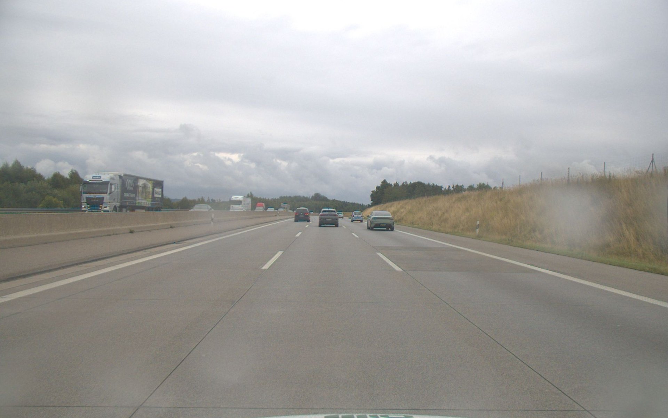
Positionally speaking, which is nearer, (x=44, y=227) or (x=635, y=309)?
(x=635, y=309)

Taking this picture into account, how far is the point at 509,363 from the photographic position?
570 cm

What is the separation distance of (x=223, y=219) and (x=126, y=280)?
37.0m

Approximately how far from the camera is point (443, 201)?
74913 mm

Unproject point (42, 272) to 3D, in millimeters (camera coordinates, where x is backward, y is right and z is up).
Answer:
(-12844, -6799, -1452)

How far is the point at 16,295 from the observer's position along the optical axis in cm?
957

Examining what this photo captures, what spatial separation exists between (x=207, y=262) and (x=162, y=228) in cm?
1496

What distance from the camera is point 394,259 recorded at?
17.5 metres

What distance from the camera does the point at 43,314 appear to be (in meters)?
7.97

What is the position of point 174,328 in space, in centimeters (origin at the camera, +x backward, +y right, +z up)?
(-714, -210, -149)

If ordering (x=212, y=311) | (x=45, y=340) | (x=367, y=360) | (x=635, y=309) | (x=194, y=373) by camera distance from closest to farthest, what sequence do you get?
(x=194, y=373) < (x=367, y=360) < (x=45, y=340) < (x=212, y=311) < (x=635, y=309)

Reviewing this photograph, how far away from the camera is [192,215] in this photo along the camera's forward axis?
37.0 m

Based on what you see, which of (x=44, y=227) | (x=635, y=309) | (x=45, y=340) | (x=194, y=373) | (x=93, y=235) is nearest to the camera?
(x=194, y=373)

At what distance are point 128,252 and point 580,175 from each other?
98.2 feet

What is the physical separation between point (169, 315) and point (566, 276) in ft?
31.9

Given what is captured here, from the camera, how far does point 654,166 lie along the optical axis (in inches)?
1167

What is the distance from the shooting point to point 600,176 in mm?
34289

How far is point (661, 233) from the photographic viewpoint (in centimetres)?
2230

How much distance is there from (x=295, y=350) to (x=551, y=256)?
15.7 meters

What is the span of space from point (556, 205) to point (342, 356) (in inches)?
1313

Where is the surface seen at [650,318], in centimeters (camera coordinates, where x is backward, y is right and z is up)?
(-828, 459, -158)

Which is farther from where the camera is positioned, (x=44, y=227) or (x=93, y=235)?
(x=93, y=235)

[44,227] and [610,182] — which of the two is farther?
[610,182]
